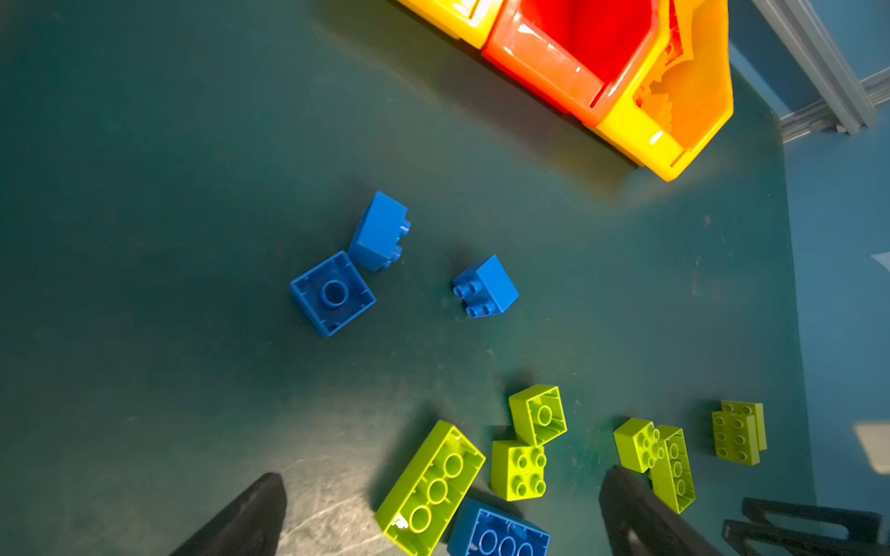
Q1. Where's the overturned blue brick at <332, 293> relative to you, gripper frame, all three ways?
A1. 56 millimeters to the left, 15 millimeters up, 91 millimeters forward.

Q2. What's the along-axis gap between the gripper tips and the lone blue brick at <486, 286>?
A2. 118 millimeters.

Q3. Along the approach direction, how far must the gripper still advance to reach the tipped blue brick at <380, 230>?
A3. 105 millimeters.

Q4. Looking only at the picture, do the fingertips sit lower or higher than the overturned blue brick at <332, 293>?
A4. Lower.

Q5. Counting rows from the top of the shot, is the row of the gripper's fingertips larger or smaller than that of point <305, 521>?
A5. Smaller.

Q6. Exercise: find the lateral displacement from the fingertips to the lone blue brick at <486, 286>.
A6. 31 millimeters to the right.

